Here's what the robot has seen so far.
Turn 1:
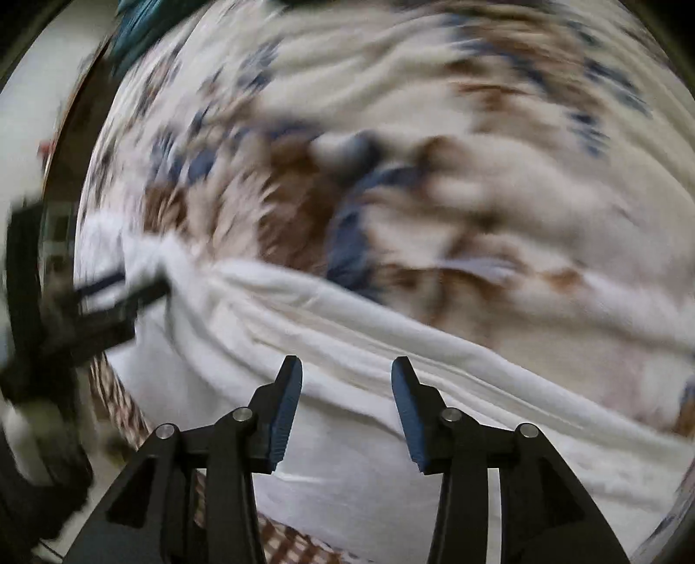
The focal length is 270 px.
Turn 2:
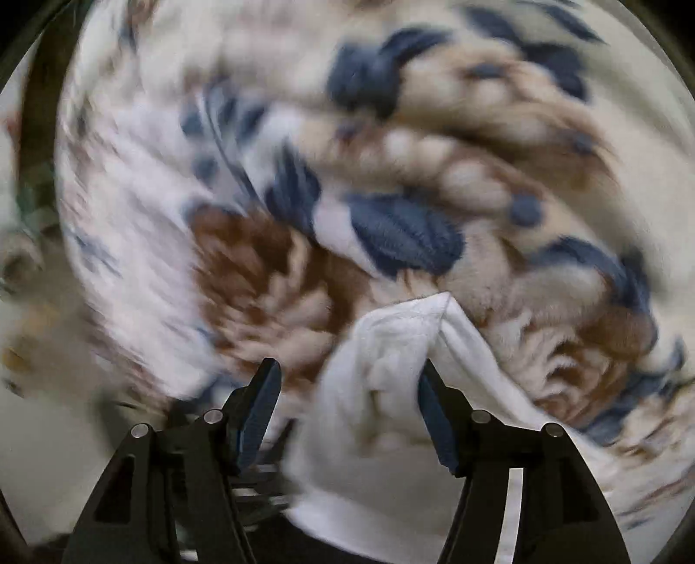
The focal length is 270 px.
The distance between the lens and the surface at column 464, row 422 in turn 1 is 7.0cm.
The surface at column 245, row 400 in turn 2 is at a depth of 8.2cm.
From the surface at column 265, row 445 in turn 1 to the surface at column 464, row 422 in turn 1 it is 5.9cm.
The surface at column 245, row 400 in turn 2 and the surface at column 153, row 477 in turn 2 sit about 4.3cm from each other.
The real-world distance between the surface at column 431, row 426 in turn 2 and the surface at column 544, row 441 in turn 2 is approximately 4.2cm.
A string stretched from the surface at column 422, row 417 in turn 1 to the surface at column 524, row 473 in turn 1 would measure 3.9cm.
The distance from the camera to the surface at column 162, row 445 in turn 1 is 5.7cm.
